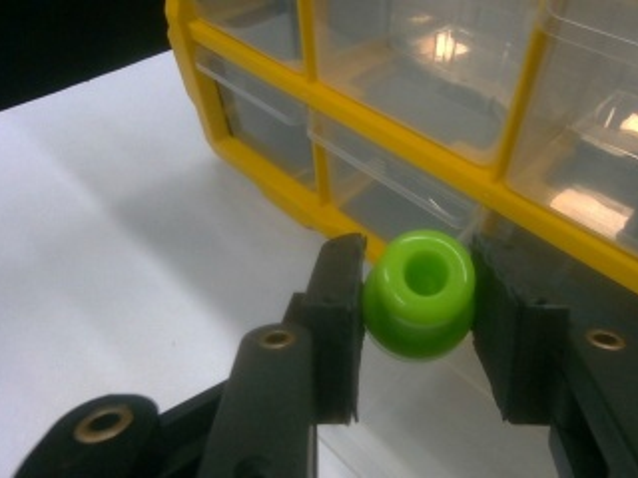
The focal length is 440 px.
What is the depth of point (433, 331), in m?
0.083
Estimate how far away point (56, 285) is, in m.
0.290
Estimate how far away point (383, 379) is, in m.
0.254
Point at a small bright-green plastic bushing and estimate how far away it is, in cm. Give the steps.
Position in the image: (421, 279)
Edges: (418, 232), (418, 357)
Span in the image = 357 - 232 = 125 px
True span ~ 2.5 cm
Distance from the camera = focal length * true span / span in the image = 440 * 2.5 / 125 = 8.8 cm
